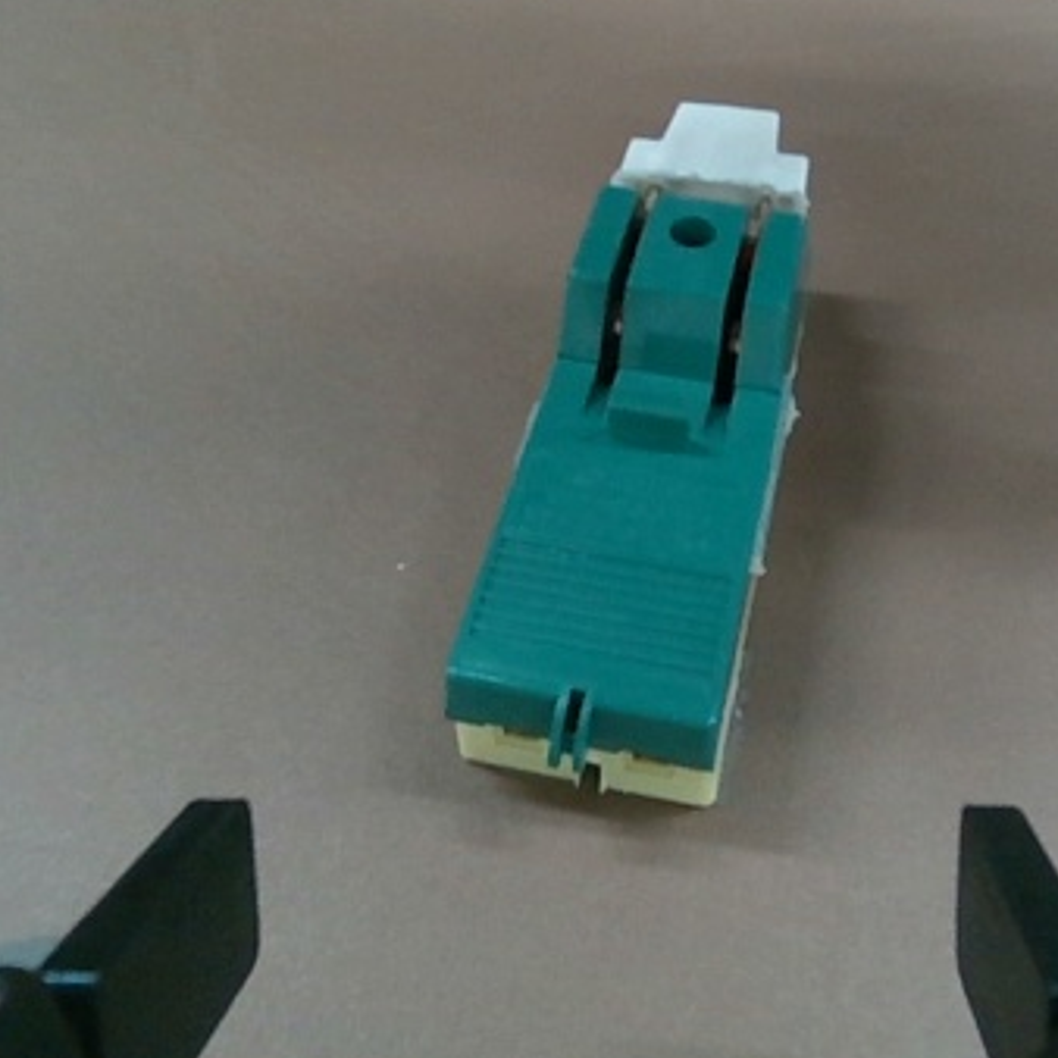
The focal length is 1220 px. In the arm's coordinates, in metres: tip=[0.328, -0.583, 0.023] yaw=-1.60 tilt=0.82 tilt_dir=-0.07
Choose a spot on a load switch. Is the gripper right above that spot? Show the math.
Load switch: pixel (640, 480)
Where the gripper would land: (609, 947)
Gap right in the picture ~ 0.004 m
Gap up in the picture ~ 0.066 m
Picture right, in the arm's axes = (cos(yaw), sin(yaw)) = (cos(-1.60), sin(-1.60)) = (-0.029, -1.000)
Picture up, in the arm's axes = (-sin(yaw), cos(yaw)) = (1.000, -0.029)
Move = gap right * picture right + gap up * picture up = 0.004 * (-0.029, -1.000) + 0.066 * (1.000, -0.029) = (0.066, -0.006) m
New position = tip + move = (0.328, -0.583) + (0.066, -0.006) = (0.394, -0.589) m
Length of the move = sqrt(0.066**2 + (-0.006)**2) = 0.066 m
Lined up (within 0.02 m)? 0.066 >= 0.02, so no
